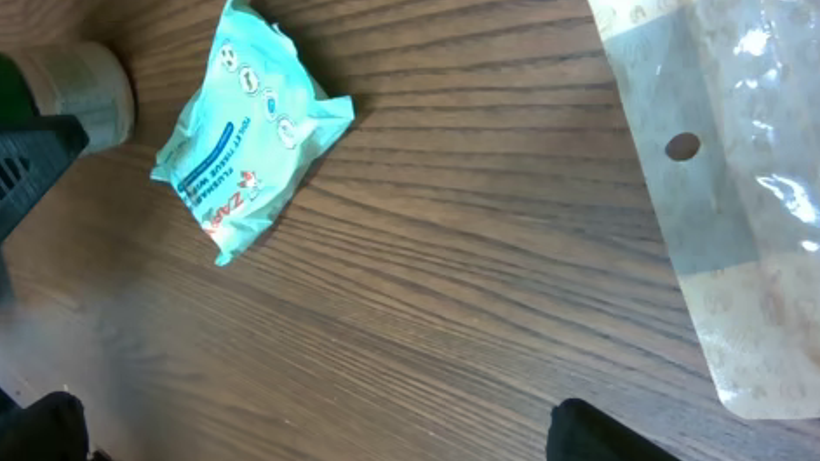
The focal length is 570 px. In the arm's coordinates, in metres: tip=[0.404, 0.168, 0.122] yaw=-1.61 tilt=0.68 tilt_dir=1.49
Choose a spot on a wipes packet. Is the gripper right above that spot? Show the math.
Wipes packet: at (262, 122)
Spot straight below the gripper: (577, 205)
Error right in the picture ~ -0.127 m
Error up in the picture ~ 0.012 m
Picture right, in the arm's axes = (cos(yaw), sin(yaw)) = (cos(-1.61), sin(-1.61)) = (-0.039, -0.999)
Picture up, in the arm's axes = (-sin(yaw), cos(yaw)) = (0.999, -0.039)
Move = error right * picture right + error up * picture up = -0.127 * (-0.039, -0.999) + 0.012 * (0.999, -0.039) = (0.017, 0.126) m
Goal = tip + move = (0.404, 0.168) + (0.017, 0.126) = (0.421, 0.294) m
Distance to move = sqrt(0.017**2 + 0.126**2) = 0.127 m
Lined up (within 0.02 m)? 0.127 >= 0.02, so no
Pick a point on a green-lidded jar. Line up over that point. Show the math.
Green-lidded jar: at (7, 87)
Spot straight below the gripper: (577, 205)
Error right in the picture ~ -0.264 m
Error up in the picture ~ 0.018 m
Picture right, in the arm's axes = (cos(yaw), sin(yaw)) = (cos(-1.61), sin(-1.61)) = (-0.039, -0.999)
Picture up, in the arm's axes = (-sin(yaw), cos(yaw)) = (0.999, -0.039)
Move = error right * picture right + error up * picture up = -0.264 * (-0.039, -0.999) + 0.018 * (0.999, -0.039) = (0.028, 0.263) m
Goal = tip + move = (0.404, 0.168) + (0.028, 0.263) = (0.432, 0.431) m
Distance to move = sqrt(0.028**2 + 0.263**2) = 0.264 m
Lined up already (within 0.02 m)? 0.264 >= 0.02, so no
